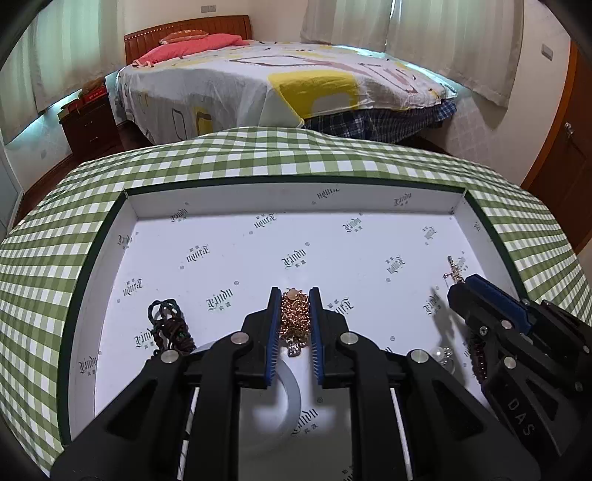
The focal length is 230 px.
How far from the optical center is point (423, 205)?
0.195 metres

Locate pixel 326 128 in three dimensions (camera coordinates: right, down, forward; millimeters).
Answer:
(61, -218, 408)

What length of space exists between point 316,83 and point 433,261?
1.119 feet

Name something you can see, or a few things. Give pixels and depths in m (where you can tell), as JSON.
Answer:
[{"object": "wooden door", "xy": [562, 148]}, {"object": "dark braided cord bracelet", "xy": [170, 325]}, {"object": "bed", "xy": [296, 85], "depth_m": 0.306}, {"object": "pearl earring", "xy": [442, 355], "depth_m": 0.108}, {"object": "dark wooden nightstand", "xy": [88, 122]}, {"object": "shallow white printed box", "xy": [288, 207], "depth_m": 0.186}]

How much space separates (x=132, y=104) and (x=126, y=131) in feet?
2.410

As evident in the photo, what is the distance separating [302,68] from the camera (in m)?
0.363

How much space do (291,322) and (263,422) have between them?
2.42 inches

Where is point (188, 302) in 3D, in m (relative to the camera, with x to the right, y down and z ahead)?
(-0.071, 0.042, 0.134)

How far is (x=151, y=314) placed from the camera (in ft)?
0.388

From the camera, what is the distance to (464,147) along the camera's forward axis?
1148 mm

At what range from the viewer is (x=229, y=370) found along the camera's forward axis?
0.200 ft

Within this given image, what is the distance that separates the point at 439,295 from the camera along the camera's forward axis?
0.146m

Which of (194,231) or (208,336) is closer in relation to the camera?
(208,336)

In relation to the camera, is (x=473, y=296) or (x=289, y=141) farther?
(x=289, y=141)

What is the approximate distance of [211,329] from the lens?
125mm

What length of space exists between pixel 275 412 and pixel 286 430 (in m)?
0.013

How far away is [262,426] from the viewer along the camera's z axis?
9.0 cm

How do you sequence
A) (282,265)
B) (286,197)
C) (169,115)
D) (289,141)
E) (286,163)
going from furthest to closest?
(169,115), (289,141), (286,163), (286,197), (282,265)
